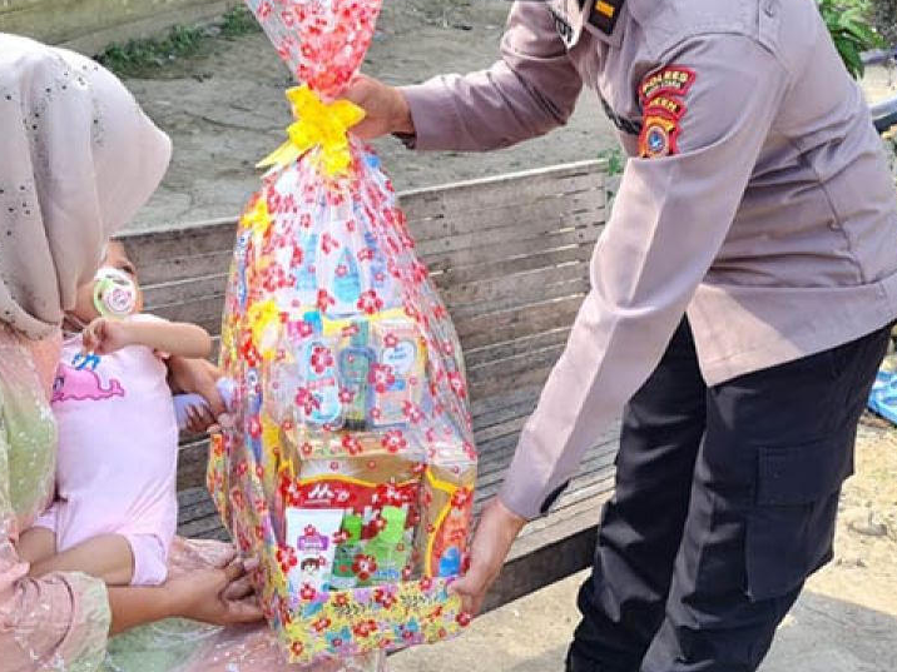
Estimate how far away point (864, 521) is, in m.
3.840
